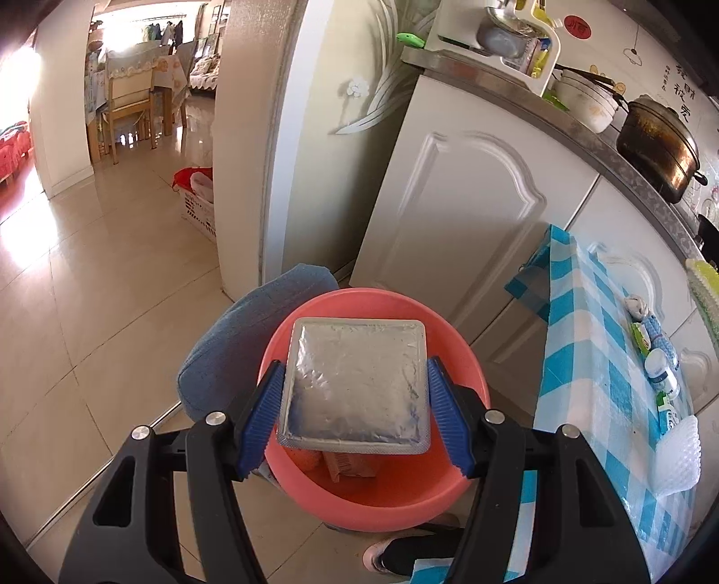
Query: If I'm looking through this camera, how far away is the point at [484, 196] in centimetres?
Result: Estimated at 48.7cm.
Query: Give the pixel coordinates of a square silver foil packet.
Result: [357, 382]
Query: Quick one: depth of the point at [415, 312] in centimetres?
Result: It's about 28.7cm away.
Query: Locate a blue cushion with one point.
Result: [252, 328]
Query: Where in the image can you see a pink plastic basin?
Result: [454, 476]
